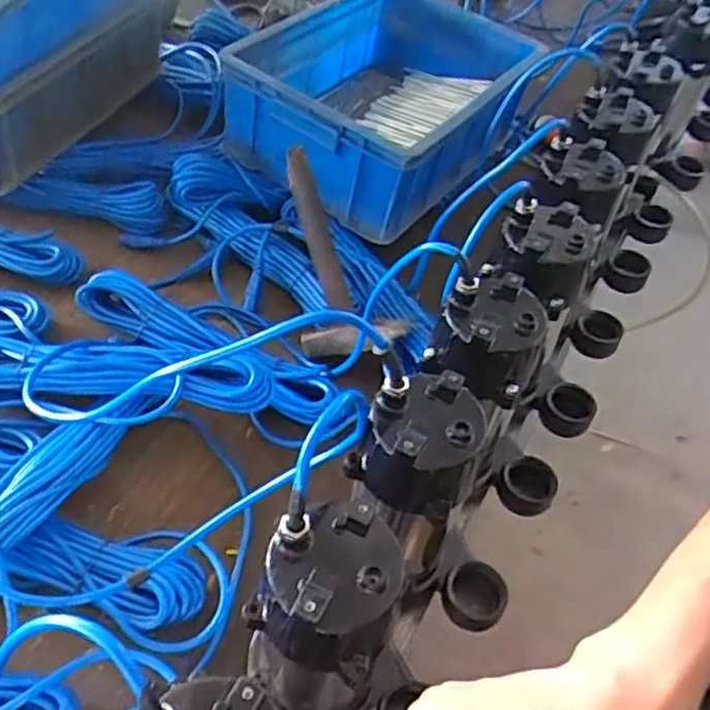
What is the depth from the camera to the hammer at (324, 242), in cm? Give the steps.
Opposite edges: (288, 149), (402, 337)
Actual size parallel to the image plane ≈ 24.9 cm
Size in the image = √((402 - 288)² + (337 - 149)²) = 220 px
Focal length ≈ 690 px
Depth = focal length × actual size / size in the image = 690 × 24.9 / 220 = 78.1 cm
